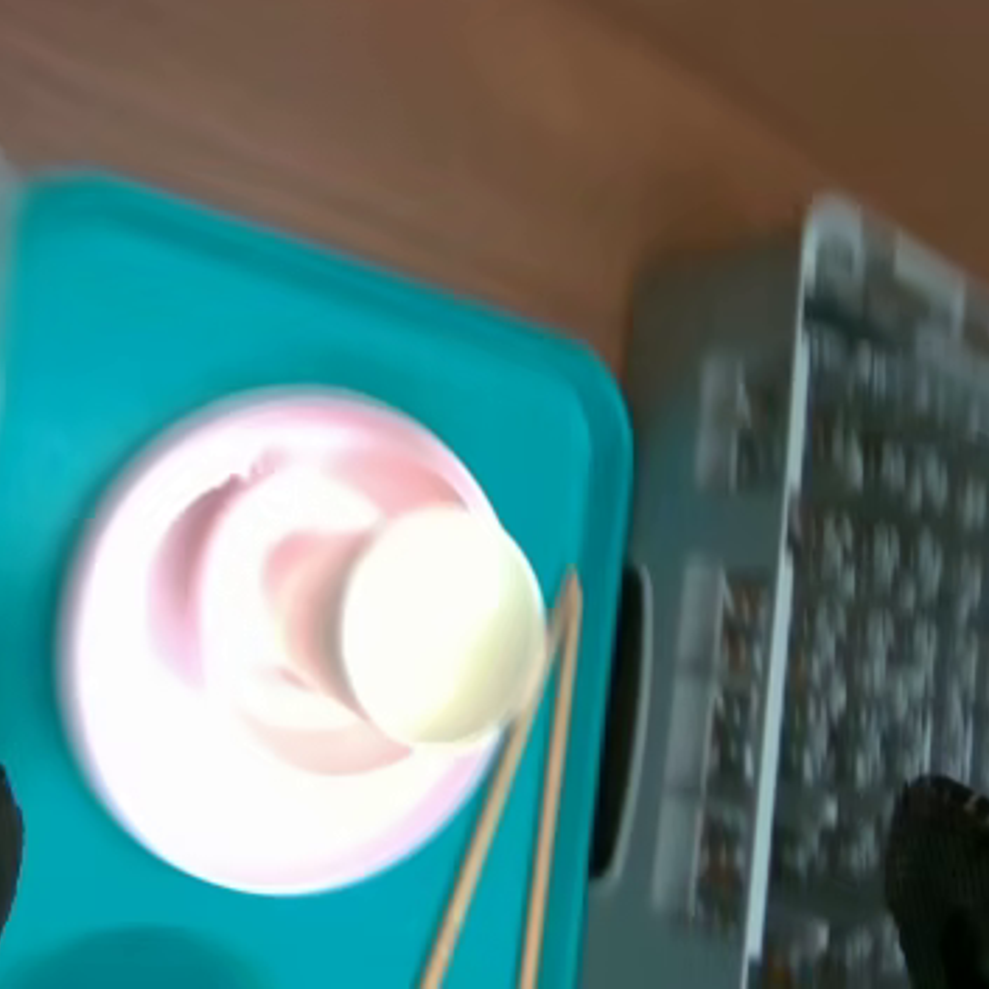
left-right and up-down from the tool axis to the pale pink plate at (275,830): Left: 0.068 m, down: 0.196 m
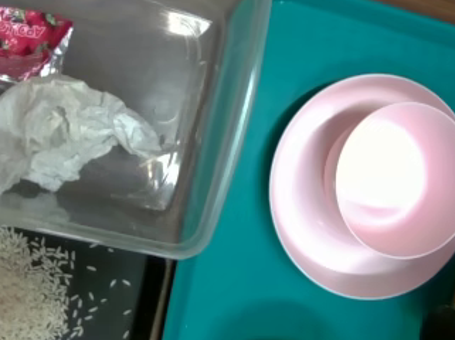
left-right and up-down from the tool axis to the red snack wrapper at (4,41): Left: 0.141 m, up: 0.005 m
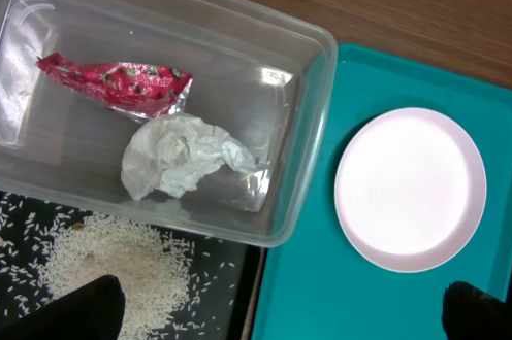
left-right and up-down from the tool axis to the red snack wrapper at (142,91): Left: 0.139 m, up: 0.003 m
